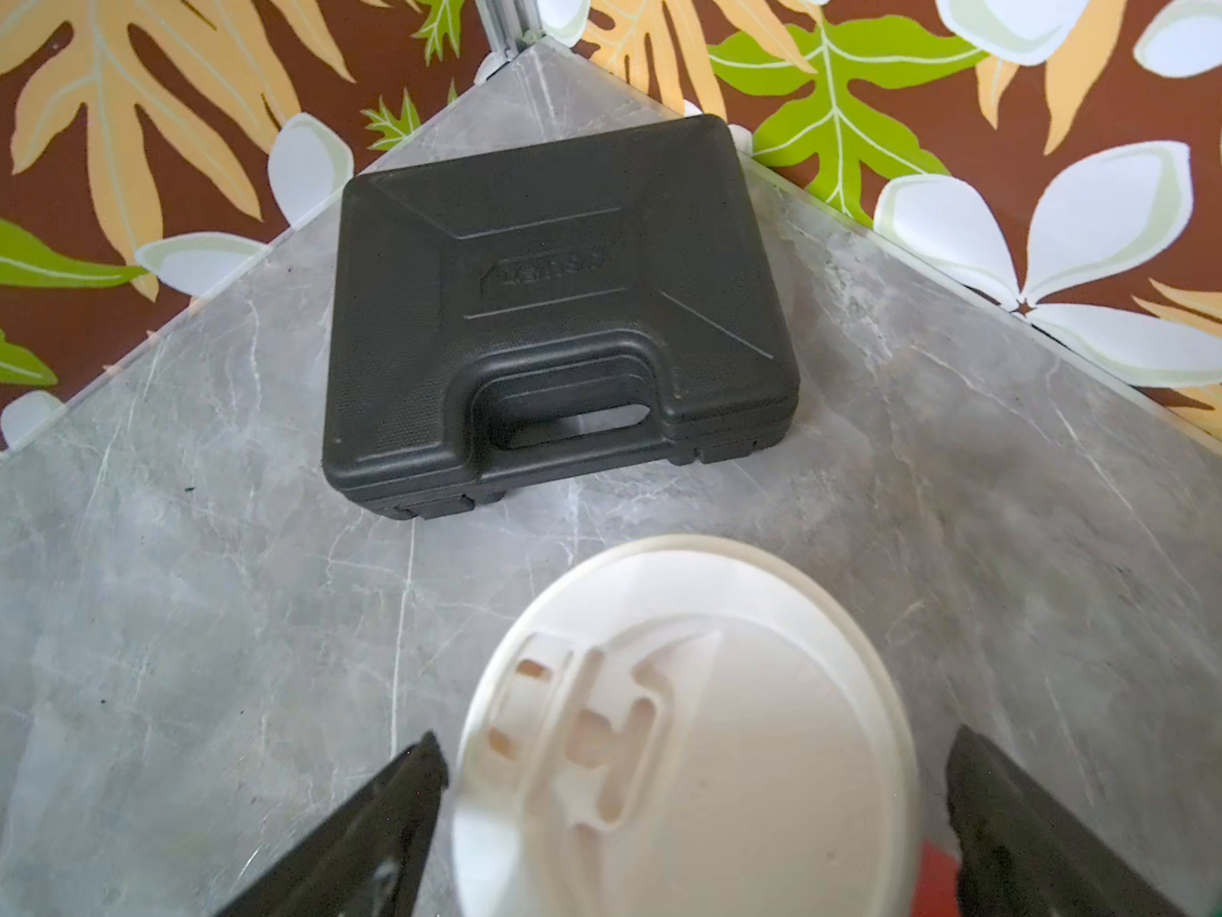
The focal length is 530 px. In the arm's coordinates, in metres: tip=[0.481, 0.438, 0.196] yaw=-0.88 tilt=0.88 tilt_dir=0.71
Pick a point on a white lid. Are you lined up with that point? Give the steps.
White lid: at (685, 795)
Going straight down, the gripper lands at: (688, 773)
Gap right in the image: about 0.000 m
Gap up in the image: about -0.004 m
Image right, in the arm's axes = (cos(yaw), sin(yaw)) = (cos(-0.88), sin(-0.88)) = (0.637, -0.771)
Image up, in the arm's axes = (-sin(yaw), cos(yaw)) = (0.771, 0.637)
Move = gap right * image right + gap up * image up = 0.000 * (0.637, -0.771) + (-0.004) * (0.771, 0.637) = (-0.003, -0.003) m
New position = tip + move = (0.481, 0.438) + (-0.003, -0.003) = (0.478, 0.435) m
Length of the move = sqrt((-0.003)^2 + (-0.003)^2) = 0.004 m
Lined up (within 0.02 m)? 0.004 < 0.02, so yes
